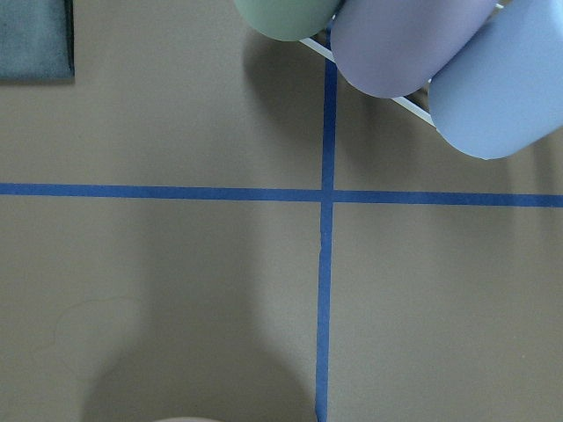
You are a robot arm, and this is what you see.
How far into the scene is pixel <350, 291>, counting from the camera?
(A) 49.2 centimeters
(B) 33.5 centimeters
(B) 33.5 centimeters
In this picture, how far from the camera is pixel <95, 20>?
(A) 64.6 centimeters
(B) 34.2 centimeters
(B) 34.2 centimeters
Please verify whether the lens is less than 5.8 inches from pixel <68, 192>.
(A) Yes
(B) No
(B) No
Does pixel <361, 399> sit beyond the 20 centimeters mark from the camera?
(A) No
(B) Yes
(B) Yes
